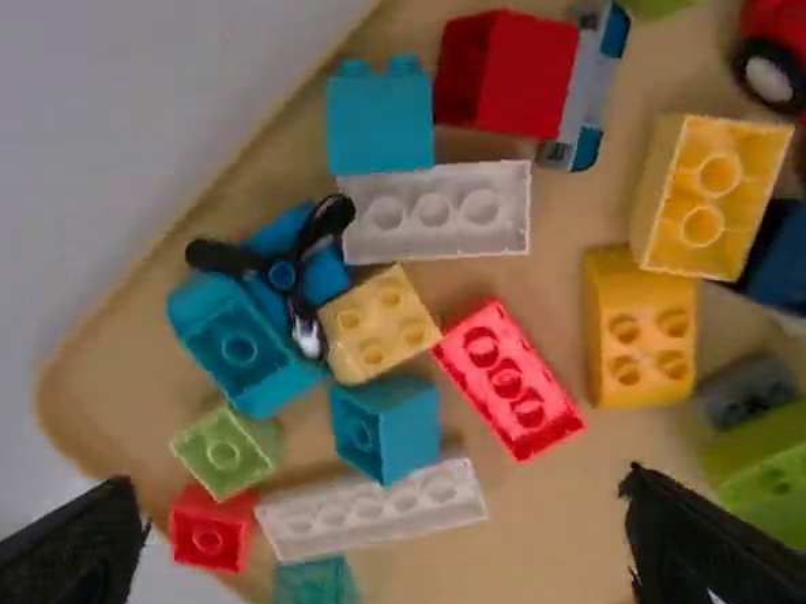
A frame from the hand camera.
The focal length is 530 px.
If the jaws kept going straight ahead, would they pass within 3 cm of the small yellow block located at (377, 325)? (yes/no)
Yes.
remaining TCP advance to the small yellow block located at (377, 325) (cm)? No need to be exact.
Around 10 cm to go.
